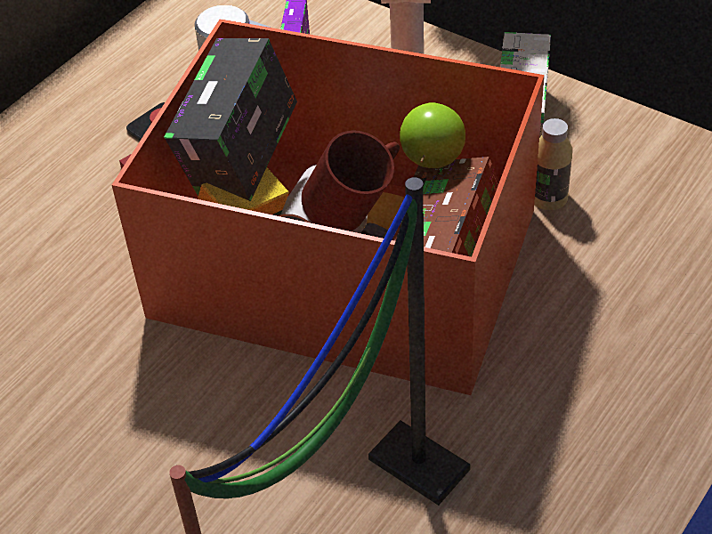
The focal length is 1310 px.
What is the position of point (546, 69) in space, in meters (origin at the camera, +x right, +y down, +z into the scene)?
(0.245, -0.253, 1.679)

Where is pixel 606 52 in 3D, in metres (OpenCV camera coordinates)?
(0.389, -0.332, 2.028)

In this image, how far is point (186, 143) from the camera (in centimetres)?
140.0

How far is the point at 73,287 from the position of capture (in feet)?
5.22

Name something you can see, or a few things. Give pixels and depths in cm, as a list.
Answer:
- mug (355, 171): 151.1 cm

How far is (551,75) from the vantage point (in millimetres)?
1822

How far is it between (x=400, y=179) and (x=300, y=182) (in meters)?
0.17

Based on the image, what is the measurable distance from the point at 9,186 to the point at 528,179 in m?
0.68

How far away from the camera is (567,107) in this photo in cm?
177.5

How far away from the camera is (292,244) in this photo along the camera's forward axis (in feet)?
4.48

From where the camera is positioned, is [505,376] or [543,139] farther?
[543,139]

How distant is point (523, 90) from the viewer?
150.1 cm

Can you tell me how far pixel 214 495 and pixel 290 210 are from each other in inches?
20.46

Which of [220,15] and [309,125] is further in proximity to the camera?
[220,15]

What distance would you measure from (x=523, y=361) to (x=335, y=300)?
0.774 feet

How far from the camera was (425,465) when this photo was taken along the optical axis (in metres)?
1.38

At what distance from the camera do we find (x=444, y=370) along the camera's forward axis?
1438 mm

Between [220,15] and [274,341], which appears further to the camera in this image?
[220,15]
